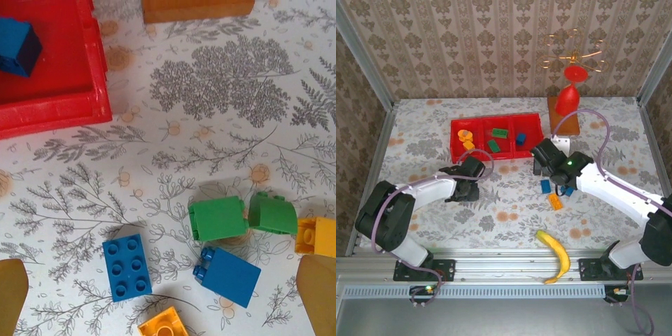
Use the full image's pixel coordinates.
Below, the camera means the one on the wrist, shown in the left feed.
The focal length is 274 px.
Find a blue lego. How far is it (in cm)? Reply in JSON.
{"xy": [12, 46], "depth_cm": 24.7}
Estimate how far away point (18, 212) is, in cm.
24.6
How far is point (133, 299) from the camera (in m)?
0.23
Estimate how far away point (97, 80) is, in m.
0.22
